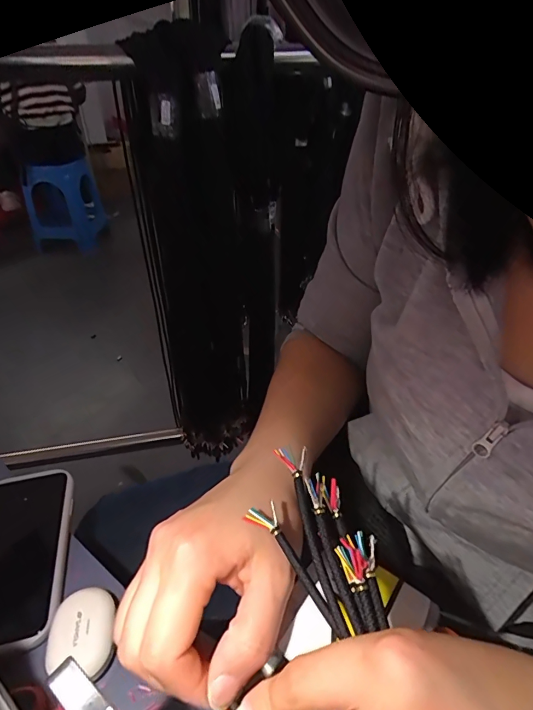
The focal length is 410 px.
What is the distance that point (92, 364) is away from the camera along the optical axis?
1.734m

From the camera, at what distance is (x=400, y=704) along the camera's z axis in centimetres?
12.1

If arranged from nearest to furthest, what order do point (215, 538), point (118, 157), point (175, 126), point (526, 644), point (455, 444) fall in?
point (215, 538), point (455, 444), point (526, 644), point (175, 126), point (118, 157)

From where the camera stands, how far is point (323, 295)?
34.9cm

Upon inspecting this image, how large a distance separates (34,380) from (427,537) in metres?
1.921

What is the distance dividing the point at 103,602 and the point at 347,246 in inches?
12.51

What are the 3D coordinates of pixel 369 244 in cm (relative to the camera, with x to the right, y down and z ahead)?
(6.6, -7.1, 26.5)

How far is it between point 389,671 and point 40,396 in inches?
68.97

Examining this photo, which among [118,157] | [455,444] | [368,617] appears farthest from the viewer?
[118,157]

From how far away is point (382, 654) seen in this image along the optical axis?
0.434ft

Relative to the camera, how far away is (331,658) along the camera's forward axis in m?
0.145

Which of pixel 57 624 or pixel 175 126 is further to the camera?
pixel 175 126

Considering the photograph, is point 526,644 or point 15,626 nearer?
point 526,644

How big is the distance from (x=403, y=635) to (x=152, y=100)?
545 mm

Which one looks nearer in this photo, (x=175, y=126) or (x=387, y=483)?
(x=387, y=483)

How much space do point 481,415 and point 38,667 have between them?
0.343 meters

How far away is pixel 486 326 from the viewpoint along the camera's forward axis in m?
0.194

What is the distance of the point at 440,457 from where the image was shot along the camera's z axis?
0.736 ft

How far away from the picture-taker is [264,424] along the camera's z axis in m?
0.291

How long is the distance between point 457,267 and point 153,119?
438mm

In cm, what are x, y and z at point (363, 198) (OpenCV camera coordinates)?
(5.9, -9.6, 25.2)

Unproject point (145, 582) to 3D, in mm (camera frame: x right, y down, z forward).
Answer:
(-54, 102, 186)

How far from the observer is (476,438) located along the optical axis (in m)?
0.210
